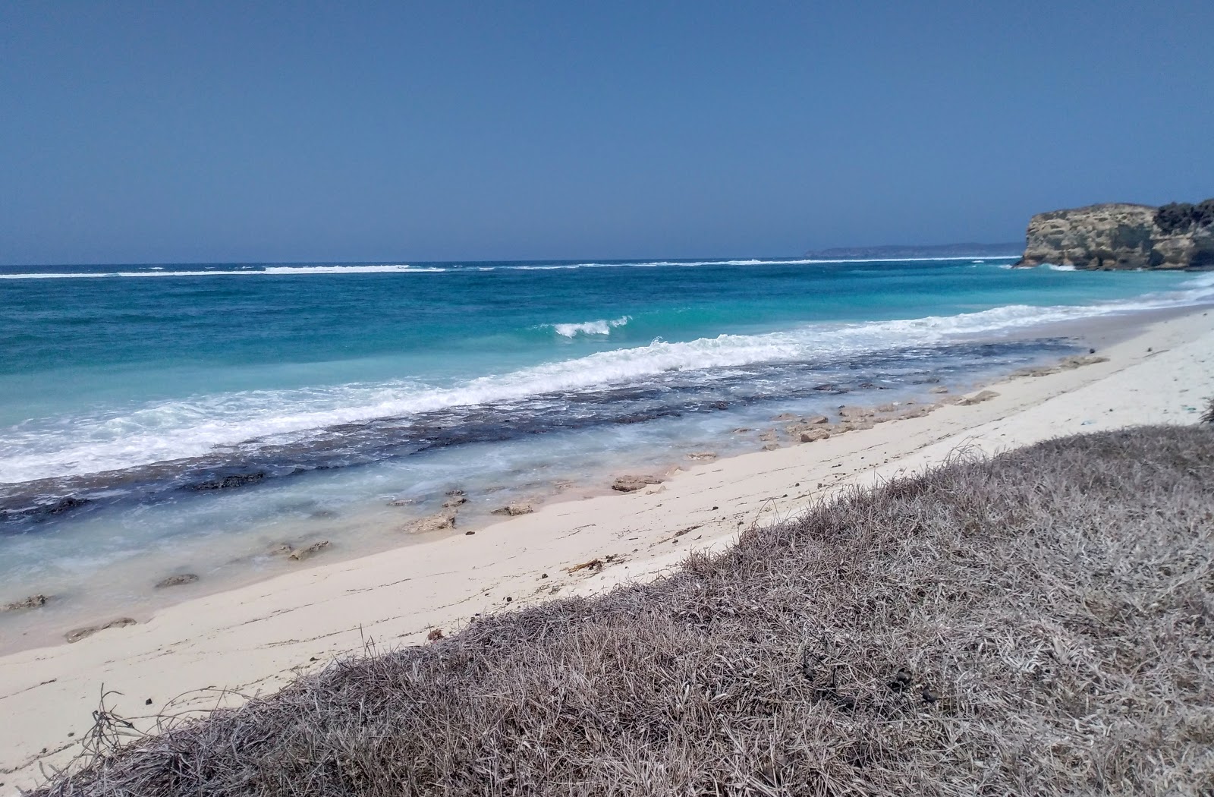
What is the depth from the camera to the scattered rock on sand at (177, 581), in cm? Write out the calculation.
Opposite edges: (156, 584), (199, 577)
Physical span parallel to the image plane ≈ 39.3 cm
Apparent span = √((199 - 156)² + (584 - 577)²) = 44 px
Focal length ≈ 650 px
Distance = focal length × physical span / apparent span = 650 × 39.3 / 44 = 580.6 cm
